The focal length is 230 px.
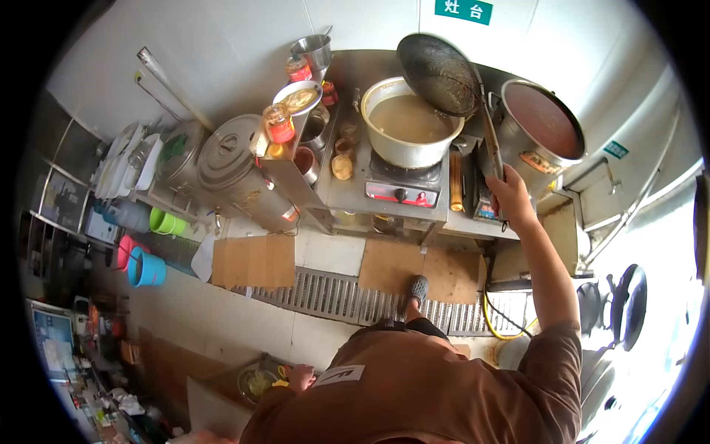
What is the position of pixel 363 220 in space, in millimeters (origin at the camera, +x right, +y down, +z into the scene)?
(8, -50, 1477)

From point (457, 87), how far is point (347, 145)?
0.540 metres

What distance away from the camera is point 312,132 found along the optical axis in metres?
0.860

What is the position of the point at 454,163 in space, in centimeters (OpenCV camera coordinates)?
(42.6, -30.1, 97.0)

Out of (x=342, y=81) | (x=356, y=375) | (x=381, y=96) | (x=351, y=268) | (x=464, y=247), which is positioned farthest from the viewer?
(x=351, y=268)

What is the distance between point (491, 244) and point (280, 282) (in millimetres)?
1399

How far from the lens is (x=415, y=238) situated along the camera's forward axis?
138.0cm

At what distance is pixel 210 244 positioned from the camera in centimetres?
157.4

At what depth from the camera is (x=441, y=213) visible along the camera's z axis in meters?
0.856

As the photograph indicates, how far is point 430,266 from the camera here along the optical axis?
53.50 inches

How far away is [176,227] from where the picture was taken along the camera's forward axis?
1.663 m

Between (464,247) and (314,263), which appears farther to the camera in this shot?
(314,263)

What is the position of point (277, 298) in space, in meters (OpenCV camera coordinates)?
(-0.566, 0.475, 1.411)

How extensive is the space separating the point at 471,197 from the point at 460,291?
24.74 inches

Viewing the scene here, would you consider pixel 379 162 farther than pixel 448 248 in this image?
No

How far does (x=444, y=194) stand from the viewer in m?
0.869

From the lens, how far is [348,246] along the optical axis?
1459 millimetres

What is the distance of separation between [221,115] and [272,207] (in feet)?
1.967

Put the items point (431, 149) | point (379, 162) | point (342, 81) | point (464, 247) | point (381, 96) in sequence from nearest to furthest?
point (431, 149) < point (381, 96) < point (379, 162) < point (342, 81) < point (464, 247)

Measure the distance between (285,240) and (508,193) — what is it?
1.424 metres

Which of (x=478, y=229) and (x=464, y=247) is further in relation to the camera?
(x=464, y=247)

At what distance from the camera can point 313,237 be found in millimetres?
1503

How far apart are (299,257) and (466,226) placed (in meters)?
1.055
